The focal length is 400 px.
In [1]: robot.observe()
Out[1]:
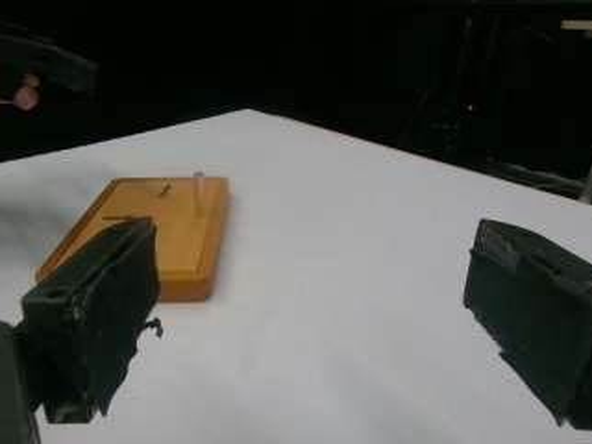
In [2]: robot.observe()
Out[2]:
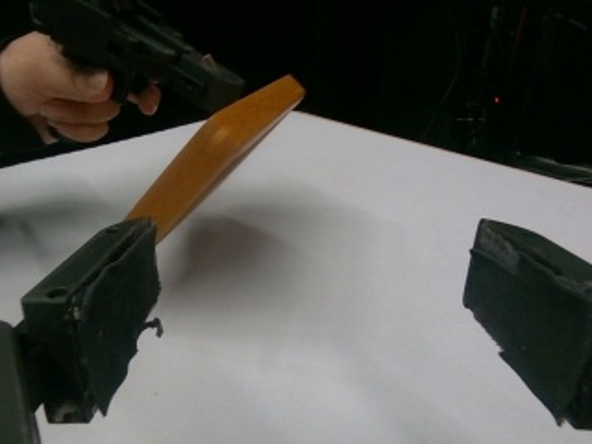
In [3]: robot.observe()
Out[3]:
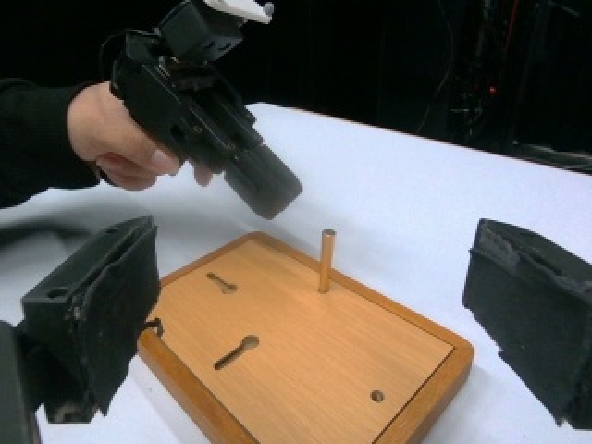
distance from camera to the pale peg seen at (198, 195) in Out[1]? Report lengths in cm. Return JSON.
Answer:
{"value_cm": 35.1}
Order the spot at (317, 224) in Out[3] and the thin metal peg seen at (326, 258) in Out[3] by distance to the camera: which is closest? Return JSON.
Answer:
{"value": "thin metal peg seen at (326, 258) in Out[3]"}
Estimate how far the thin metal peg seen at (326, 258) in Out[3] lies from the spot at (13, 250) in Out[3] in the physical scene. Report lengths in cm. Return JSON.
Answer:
{"value_cm": 28.6}
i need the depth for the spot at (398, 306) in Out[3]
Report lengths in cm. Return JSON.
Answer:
{"value_cm": 23.3}
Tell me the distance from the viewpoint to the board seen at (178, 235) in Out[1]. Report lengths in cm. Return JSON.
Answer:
{"value_cm": 31.1}
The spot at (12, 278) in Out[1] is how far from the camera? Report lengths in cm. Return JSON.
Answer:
{"value_cm": 29.4}
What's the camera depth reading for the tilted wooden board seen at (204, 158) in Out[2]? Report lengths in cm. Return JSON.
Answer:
{"value_cm": 18.3}
